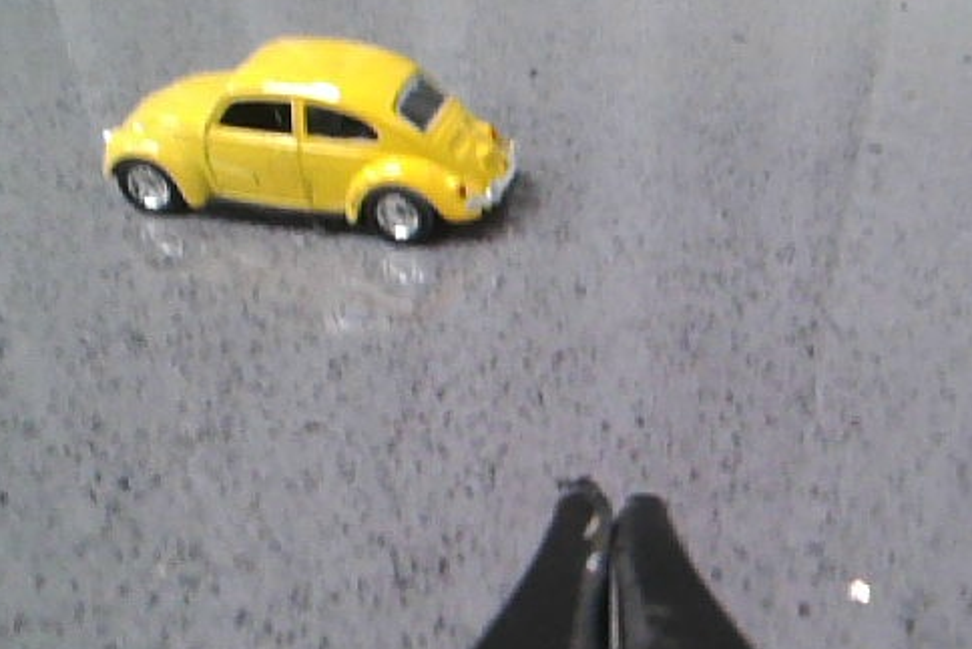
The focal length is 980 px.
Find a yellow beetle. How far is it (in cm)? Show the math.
Pixel: (324, 125)
Edges: (134, 112), (512, 158)
Size in the image = sqrt((512 - 134)^2 + (158 - 112)^2) = 381 px
Physical size ≈ 10.1 cm
Depth = focal length * physical size / size in the image = 980 * 10.1 / 381 = 26.0 cm
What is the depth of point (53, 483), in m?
0.189
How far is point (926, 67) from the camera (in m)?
0.384
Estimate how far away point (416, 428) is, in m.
0.206
